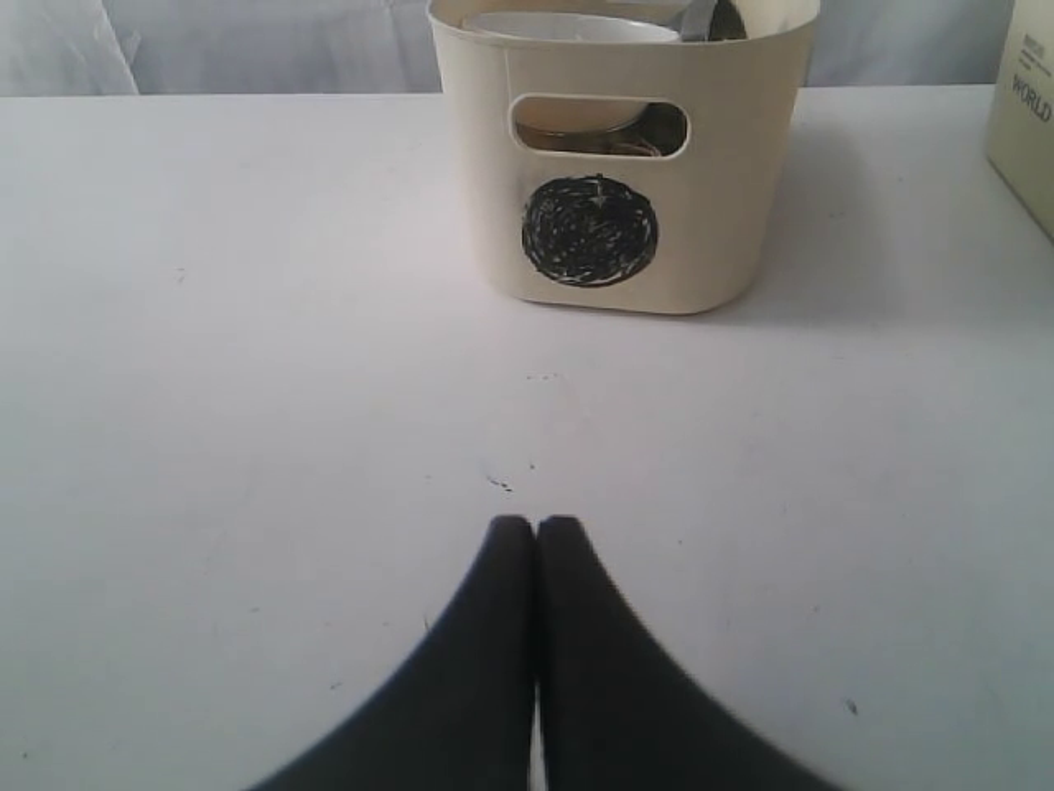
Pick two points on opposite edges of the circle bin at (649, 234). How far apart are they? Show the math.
Physical span ~ 15.0 cm
Edges: (460, 157), (783, 157)
Span in the image = 783 - 460 = 323 px
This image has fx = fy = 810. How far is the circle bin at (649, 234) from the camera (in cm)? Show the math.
Distance = focal length * physical span / span in the image = 810 * 15.0 / 323 = 37.6 cm
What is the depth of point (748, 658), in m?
0.269
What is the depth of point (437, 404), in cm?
37.5
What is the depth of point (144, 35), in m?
0.746
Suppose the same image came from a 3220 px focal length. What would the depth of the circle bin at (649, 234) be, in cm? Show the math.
Distance = focal length * physical span / span in the image = 3220 * 15.0 / 323 = 149.5 cm
